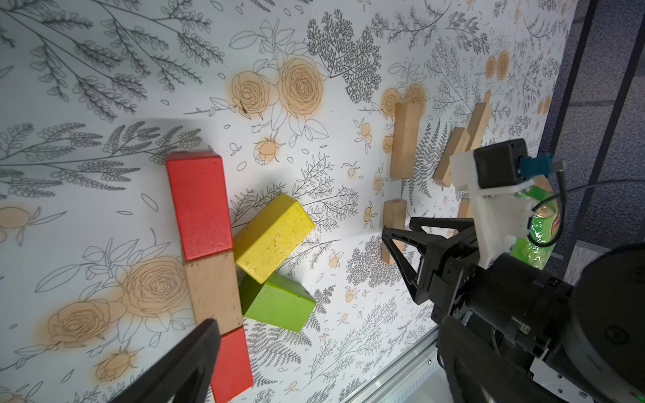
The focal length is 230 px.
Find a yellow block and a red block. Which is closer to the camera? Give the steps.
Yellow block: at (278, 228), depth ≈ 16.6 cm
Red block: at (196, 170), depth ≈ 12.9 cm
Comparison: 12.9 < 16.6
Closer: red block
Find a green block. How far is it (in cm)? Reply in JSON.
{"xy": [276, 303], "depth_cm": 18.1}
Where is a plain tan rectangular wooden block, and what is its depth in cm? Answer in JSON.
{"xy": [211, 277], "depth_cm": 14.7}
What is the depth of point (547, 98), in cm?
49.0
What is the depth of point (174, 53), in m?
0.133
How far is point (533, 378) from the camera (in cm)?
38.5
